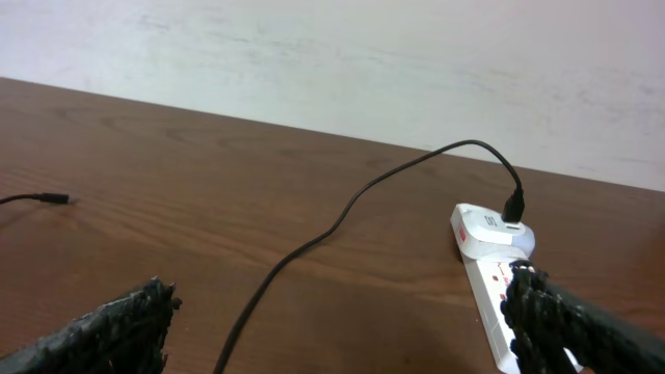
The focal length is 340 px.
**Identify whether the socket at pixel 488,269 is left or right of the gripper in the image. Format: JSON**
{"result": "right"}

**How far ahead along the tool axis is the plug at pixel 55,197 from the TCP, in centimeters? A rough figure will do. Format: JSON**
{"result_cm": 26}

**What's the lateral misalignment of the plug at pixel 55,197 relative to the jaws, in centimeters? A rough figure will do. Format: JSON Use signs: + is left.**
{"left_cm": 31}

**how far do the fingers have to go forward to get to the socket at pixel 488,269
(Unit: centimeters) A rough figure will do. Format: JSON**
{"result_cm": 18}

